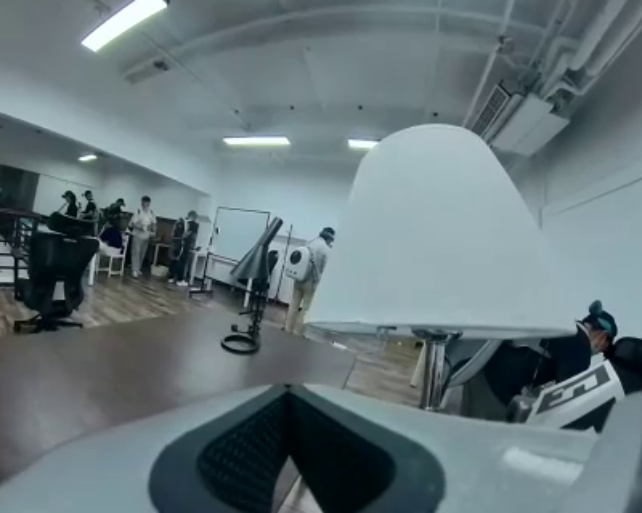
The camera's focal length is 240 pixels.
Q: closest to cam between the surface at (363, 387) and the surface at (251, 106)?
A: The surface at (363, 387)
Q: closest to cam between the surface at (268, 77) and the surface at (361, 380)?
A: The surface at (361, 380)
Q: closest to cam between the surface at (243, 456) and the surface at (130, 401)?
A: The surface at (243, 456)
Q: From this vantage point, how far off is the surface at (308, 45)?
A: 2.14 m
